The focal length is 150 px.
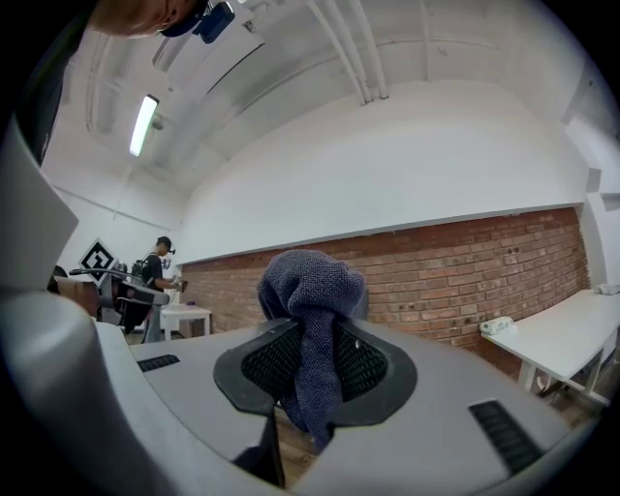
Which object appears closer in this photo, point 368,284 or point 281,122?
point 368,284

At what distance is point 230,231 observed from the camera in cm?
141.8

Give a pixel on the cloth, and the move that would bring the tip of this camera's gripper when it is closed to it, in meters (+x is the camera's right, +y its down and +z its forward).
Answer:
(312, 287), offset (0.005, -0.027, -0.014)

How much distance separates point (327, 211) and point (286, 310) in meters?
0.873

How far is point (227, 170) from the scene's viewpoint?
189.7cm

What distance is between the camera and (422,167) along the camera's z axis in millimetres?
699

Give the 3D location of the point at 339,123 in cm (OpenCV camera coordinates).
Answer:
(21.3, -112.3, 108.9)

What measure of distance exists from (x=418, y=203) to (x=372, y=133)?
68.6cm

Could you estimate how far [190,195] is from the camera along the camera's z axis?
2.733m

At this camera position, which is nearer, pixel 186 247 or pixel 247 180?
pixel 247 180

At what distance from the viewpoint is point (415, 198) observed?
695 millimetres

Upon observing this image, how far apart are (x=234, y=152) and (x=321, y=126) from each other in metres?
1.530

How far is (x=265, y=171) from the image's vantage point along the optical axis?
1.358m

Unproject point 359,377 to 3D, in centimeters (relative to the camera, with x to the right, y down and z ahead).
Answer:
(2.5, 7.4, 6.4)

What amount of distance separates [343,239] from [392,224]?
1.177 ft

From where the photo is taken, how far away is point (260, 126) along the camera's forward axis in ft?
5.036

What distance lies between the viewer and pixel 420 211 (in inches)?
26.45
